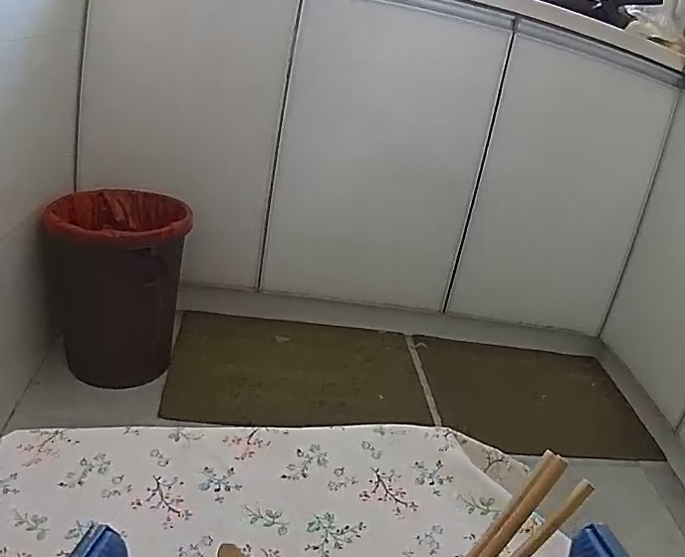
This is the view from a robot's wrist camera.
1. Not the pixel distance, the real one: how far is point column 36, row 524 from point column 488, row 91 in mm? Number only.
1059
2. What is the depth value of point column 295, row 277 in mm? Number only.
1296
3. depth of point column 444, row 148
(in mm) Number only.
1194
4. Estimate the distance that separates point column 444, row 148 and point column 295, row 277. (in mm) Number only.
407
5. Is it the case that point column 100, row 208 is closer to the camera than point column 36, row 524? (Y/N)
N
